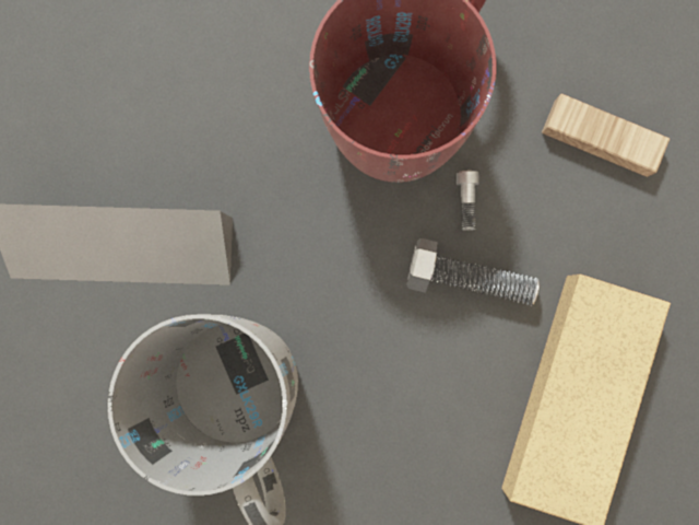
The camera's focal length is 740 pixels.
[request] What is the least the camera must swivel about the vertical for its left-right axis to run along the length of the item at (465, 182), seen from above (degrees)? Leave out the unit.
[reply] 89
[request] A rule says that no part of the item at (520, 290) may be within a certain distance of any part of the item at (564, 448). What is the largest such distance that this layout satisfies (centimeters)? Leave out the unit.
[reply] 1.6
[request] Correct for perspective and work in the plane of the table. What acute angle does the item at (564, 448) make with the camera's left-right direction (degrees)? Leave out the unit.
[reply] 72
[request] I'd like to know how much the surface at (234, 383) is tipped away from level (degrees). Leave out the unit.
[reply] 0
